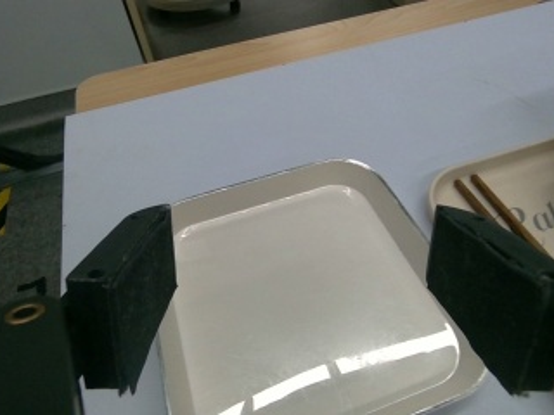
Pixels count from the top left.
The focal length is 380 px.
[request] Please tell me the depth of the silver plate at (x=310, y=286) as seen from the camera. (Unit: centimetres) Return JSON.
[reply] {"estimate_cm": 20.9}
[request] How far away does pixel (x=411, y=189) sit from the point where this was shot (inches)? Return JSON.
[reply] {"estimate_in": 10.0}
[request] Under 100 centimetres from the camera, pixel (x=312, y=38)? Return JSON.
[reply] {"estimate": true}
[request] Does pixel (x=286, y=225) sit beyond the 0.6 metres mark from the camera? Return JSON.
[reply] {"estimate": false}
